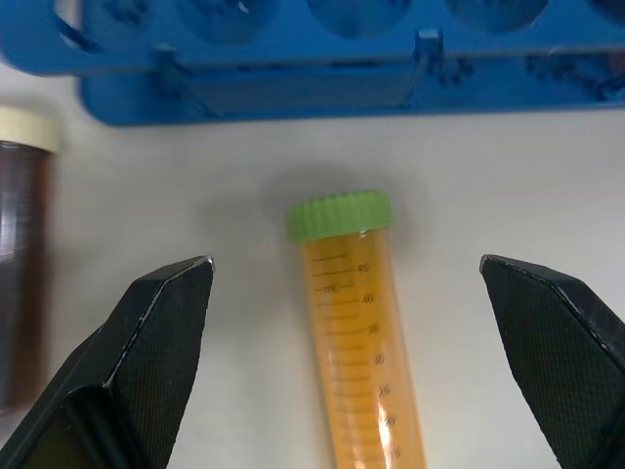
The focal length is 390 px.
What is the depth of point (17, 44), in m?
0.103
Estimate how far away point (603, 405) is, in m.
0.061
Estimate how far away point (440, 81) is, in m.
0.142
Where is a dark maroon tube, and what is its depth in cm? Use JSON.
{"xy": [20, 254], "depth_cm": 12.8}
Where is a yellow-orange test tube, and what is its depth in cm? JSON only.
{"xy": [353, 337], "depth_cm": 11.9}
